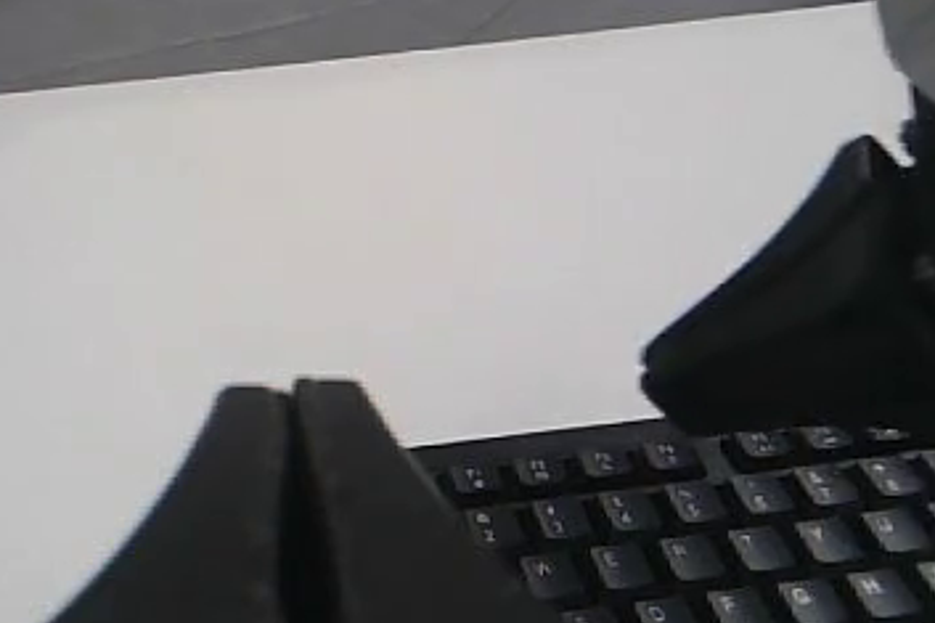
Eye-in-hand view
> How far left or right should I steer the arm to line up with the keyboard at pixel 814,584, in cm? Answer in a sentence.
Compared with the fingertips, the keyboard at pixel 814,584 sits off to the side by 13.6 cm right.
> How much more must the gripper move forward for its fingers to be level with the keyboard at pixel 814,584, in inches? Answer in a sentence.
Moving straight along its axis, the tool tip reaches the level of the keyboard at pixel 814,584 after 7.1 in.
